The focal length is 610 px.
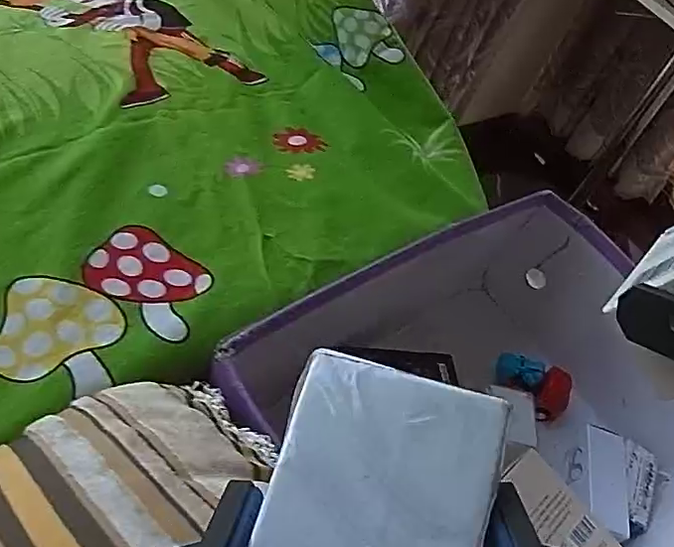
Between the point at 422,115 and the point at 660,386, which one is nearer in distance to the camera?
the point at 660,386

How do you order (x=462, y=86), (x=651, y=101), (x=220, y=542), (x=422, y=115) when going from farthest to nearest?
(x=462, y=86) > (x=651, y=101) > (x=422, y=115) > (x=220, y=542)

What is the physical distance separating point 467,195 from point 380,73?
122mm

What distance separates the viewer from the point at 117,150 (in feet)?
1.100

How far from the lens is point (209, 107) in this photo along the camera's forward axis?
393 mm

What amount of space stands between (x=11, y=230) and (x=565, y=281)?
0.390 m

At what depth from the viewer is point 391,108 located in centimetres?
44.8

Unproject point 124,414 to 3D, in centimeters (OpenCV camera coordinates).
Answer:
(-7.5, 4.8, 20.3)

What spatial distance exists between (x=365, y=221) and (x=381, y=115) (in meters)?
0.110

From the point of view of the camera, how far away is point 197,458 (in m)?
0.186

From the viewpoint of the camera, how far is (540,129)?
1738mm

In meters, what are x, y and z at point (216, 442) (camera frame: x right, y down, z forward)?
(-0.042, 0.058, 0.203)

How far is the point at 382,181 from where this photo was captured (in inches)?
15.44

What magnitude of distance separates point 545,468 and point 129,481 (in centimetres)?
27.5

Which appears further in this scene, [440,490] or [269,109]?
[269,109]

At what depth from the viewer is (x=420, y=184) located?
0.397m

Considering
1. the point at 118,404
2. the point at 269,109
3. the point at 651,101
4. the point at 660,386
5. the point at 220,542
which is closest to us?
the point at 220,542

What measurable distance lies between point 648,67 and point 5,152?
5.103ft

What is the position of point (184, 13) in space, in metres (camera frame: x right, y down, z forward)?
(-0.128, -0.220, 0.472)

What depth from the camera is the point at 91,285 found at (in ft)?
0.900

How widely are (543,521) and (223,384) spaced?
8.16 inches

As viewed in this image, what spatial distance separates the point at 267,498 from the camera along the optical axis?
0.329 ft

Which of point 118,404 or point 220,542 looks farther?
point 118,404
